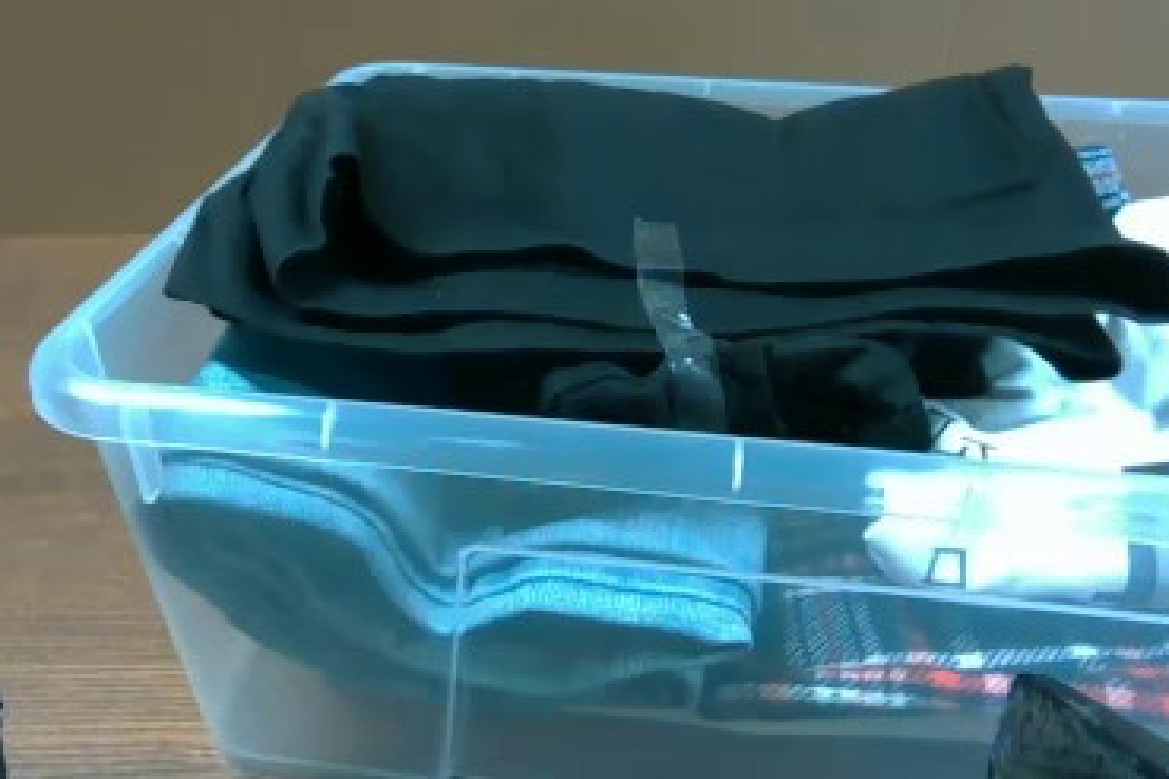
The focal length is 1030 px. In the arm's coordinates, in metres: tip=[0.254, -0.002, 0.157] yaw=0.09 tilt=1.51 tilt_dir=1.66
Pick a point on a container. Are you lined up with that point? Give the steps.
Container: at (514, 704)
Where the gripper would land if lowered vertically: below the picture
Offset right in the picture ~ 0.003 m
Offset up in the picture ~ 0.115 m
Picture right, in the arm's axes = (cos(yaw), sin(yaw)) = (cos(0.09), sin(0.09)) = (0.996, 0.090)
Picture up, in the arm's axes = (-sin(yaw), cos(yaw)) = (-0.090, 0.996)
Move = offset right * picture right + offset up * picture up = 0.003 * (0.996, 0.090) + 0.115 * (-0.090, 0.996) = (-0.007, 0.115) m
Target = tip + move = (0.254, -0.002) + (-0.007, 0.115) = (0.247, 0.113) m
Distance to move = sqrt((-0.007)**2 + 0.115**2) = 0.115 m
Lined up (within 0.02 m)? 0.115 >= 0.02, so no
